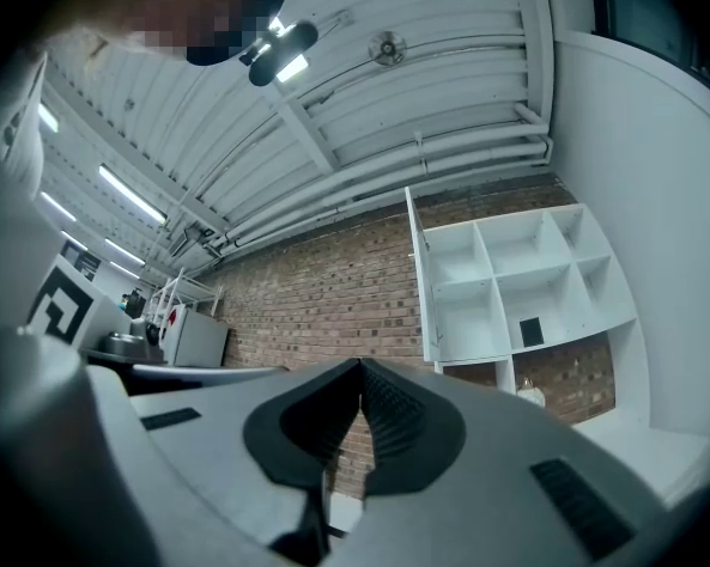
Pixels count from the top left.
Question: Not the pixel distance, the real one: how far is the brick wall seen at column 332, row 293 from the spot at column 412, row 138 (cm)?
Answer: 149.4cm or so.

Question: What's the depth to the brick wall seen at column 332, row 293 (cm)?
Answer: Its depth is about 140.2cm.

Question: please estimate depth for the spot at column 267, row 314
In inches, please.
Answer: Maybe 65.3in.

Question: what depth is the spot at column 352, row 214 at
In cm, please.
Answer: That's 169.0cm.

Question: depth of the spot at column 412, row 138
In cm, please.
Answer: Roughly 123.5cm from the viewpoint.

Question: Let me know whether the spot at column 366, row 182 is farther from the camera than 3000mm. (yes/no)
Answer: no

